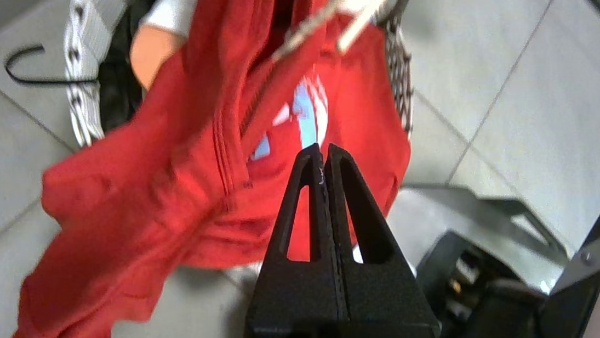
**Question:** How long would a straight line from the spot at pixel column 556, row 161 to the spot at pixel column 20, row 182 be (centimeters)? Just the number.
**Answer:** 125.0

**Question:** Please report the distance between the lens and the spot at pixel column 589, row 40. Measure in centimeters. Just the number.
**Answer:** 115.4

**Question:** What's the depth to the spot at pixel column 584, row 80 (centimeters)? Just the number.
**Answer:** 111.1

